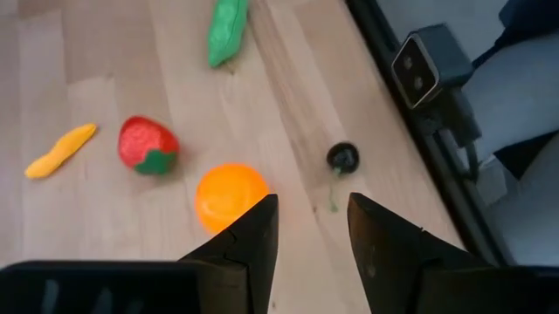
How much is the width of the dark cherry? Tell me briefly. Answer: Just about 2.4cm.
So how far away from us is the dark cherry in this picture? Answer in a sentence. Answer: It's 21.3cm away.
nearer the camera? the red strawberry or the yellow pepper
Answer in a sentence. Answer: The red strawberry is nearer.
